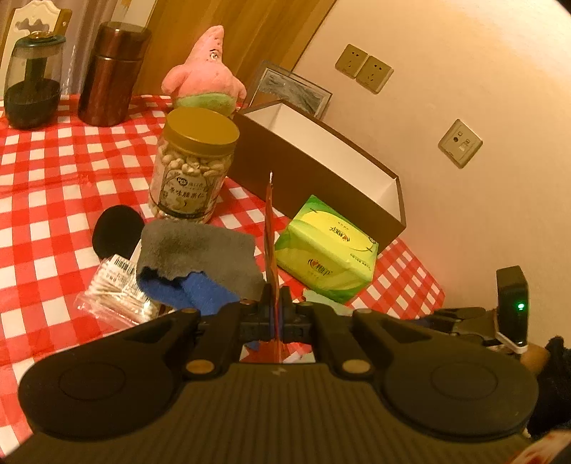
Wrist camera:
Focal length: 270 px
**Question:** Please work out how wide the green tissue pack @ [320, 247] is.
**Answer:** Just about 5.1 in.

**Question:** From the camera, how far is the grey cloth @ [177, 248]?
**Answer:** Estimated at 10.3 in.

**Question:** the plastic-wrapped pack @ [114, 297] or the brown canister @ [120, 47] nearer to camera
**Answer:** The plastic-wrapped pack is closer.

